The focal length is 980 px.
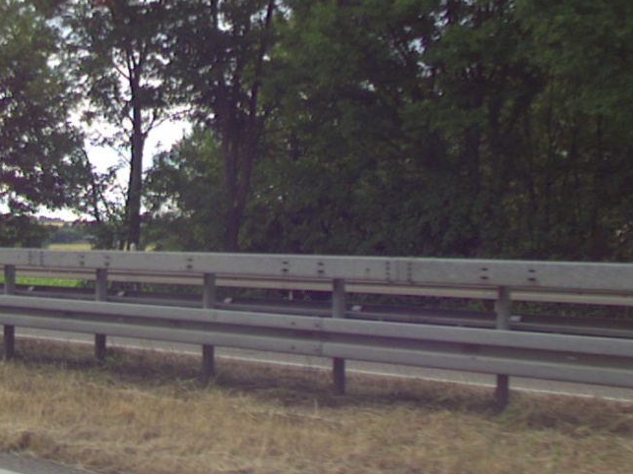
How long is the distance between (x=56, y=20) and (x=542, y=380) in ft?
61.8

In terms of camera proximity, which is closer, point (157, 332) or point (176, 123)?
point (157, 332)

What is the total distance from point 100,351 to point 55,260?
5.68ft

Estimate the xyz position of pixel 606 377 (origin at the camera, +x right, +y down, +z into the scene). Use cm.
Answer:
(183, 89, 713)

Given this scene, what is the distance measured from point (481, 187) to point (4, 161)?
15.2 m

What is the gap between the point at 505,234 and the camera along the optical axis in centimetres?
2326

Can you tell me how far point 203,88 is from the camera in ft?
77.8

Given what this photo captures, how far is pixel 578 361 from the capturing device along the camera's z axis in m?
7.29

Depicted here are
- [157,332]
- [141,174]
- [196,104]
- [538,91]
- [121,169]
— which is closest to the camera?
[157,332]

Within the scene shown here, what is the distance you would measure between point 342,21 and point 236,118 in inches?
247

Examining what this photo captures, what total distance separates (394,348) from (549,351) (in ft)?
3.60

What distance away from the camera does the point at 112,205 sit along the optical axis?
29186 mm

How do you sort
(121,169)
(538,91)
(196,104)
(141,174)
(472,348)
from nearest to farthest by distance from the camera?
1. (472,348)
2. (538,91)
3. (196,104)
4. (141,174)
5. (121,169)

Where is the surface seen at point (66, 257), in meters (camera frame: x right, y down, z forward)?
(-2.50, 0.21, 9.72)

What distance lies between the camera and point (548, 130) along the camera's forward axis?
23350mm

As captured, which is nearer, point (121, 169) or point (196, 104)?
point (196, 104)

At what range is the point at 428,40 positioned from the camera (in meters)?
20.7

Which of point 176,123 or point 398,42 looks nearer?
point 398,42

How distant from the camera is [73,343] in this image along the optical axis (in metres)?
10.1

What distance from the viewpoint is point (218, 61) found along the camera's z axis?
71.3 ft

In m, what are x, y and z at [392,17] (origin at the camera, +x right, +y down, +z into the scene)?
(1.35, -4.00, 19.11)

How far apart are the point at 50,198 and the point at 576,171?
1871 cm

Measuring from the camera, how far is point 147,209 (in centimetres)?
2643
